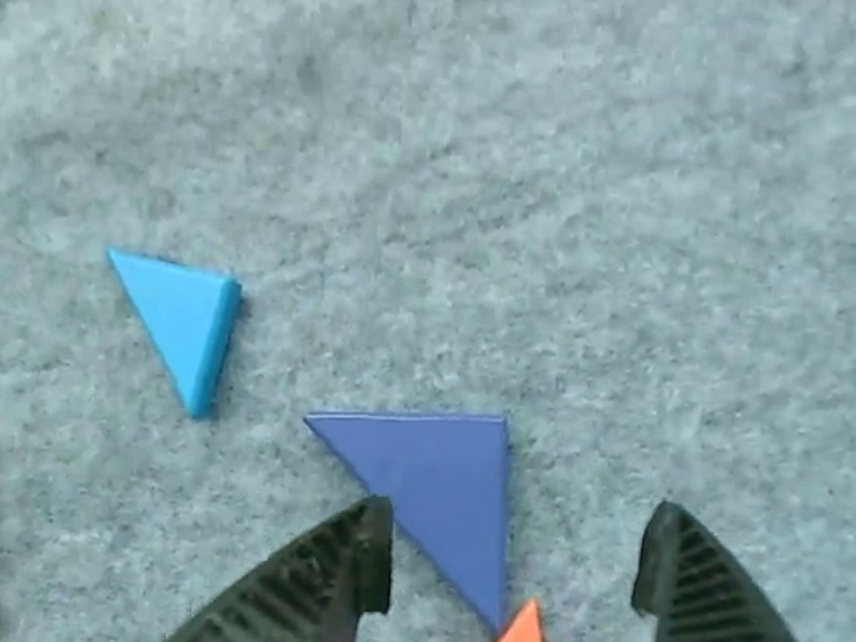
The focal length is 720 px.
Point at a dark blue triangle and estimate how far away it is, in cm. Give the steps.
Location: (440, 465)
Opposite edges: (401, 525), (506, 430)
Size in the image = √((506 - 401)² + (525 - 430)²) = 142 px
Real size ≈ 3.2 cm
Depth = focal length × real size / size in the image = 720 × 3.2 / 142 = 16.2 cm
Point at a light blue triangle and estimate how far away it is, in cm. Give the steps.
Location: (185, 303)
Opposite edges: (150, 335), (239, 290)
Size in the image = √((239 - 150)² + (335 - 290)²) = 100 px
Real size ≈ 2.4 cm
Depth = focal length × real size / size in the image = 720 × 2.4 / 100 = 17.3 cm
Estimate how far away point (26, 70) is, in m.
0.20
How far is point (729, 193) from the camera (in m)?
0.17
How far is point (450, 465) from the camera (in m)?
0.16
